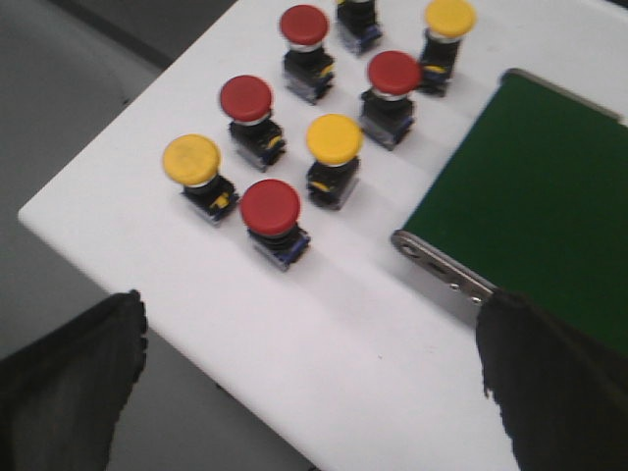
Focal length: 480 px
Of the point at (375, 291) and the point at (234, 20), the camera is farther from the point at (234, 20).
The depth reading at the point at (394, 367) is 0.33 m.
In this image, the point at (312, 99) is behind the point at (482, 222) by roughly 0.12 m.
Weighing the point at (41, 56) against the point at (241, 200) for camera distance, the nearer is the point at (241, 200).
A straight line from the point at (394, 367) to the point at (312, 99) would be 0.23 m long.
